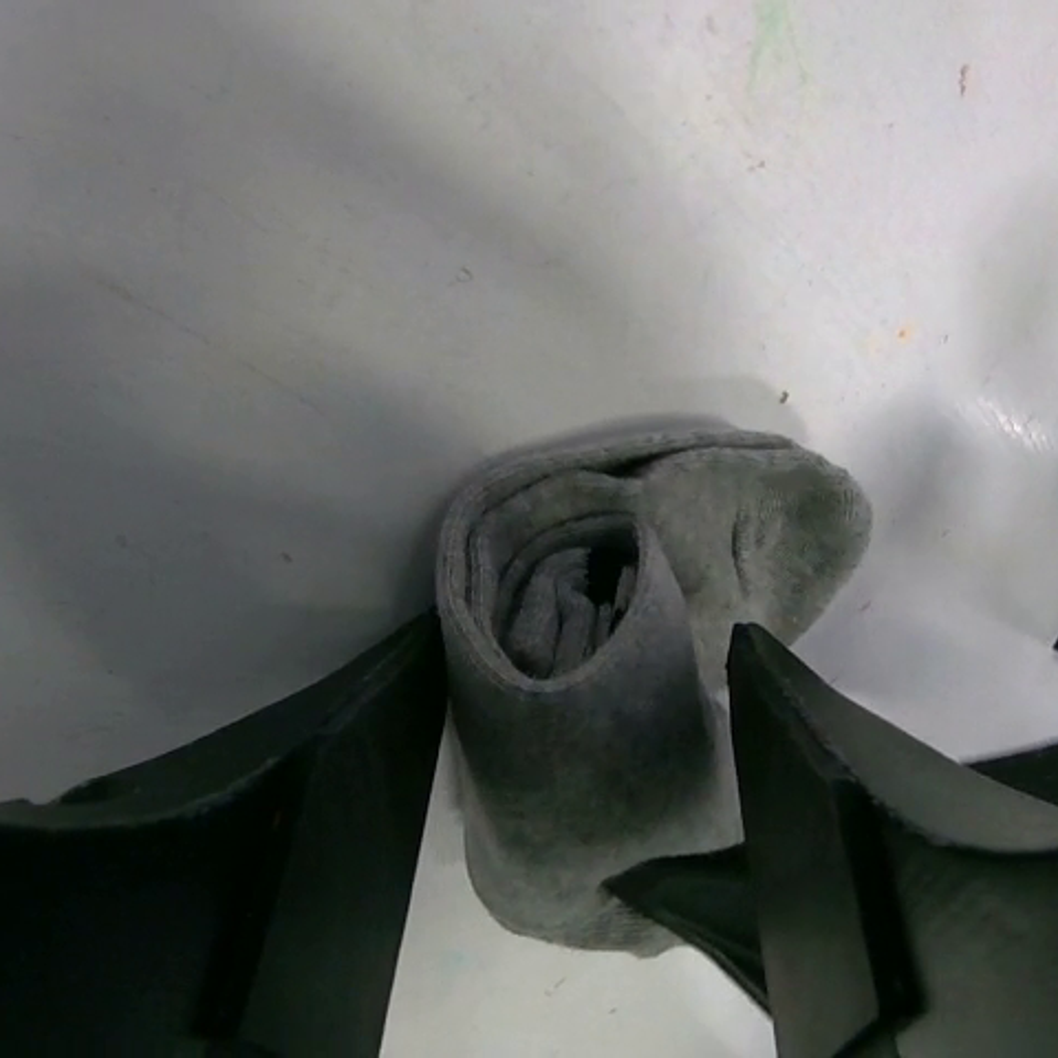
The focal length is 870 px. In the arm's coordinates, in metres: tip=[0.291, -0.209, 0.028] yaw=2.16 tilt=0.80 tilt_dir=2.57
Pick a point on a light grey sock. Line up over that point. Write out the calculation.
Light grey sock: pixel (602, 567)
Spot straight below the gripper: (586, 637)
Gap right in the picture ≈ 0.008 m
Gap up in the picture ≈ 0.009 m
Picture right, in the arm's axes = (cos(yaw), sin(yaw)) = (cos(2.16), sin(2.16)) = (-0.556, 0.831)
Picture up, in the arm's axes = (-sin(yaw), cos(yaw)) = (-0.831, -0.556)
Move = gap right × picture right + gap up × picture up = 0.008 × (-0.556, 0.831) + 0.009 × (-0.831, -0.556) = (-0.012, 0.002) m
Goal = tip + move = (0.291, -0.209) + (-0.012, 0.002) = (0.279, -0.207) m
Length of the move = √((-0.012)² + 0.002²) = 0.012 m
Lined up before moving (within 0.02 m)? 0.012 < 0.02, so yes
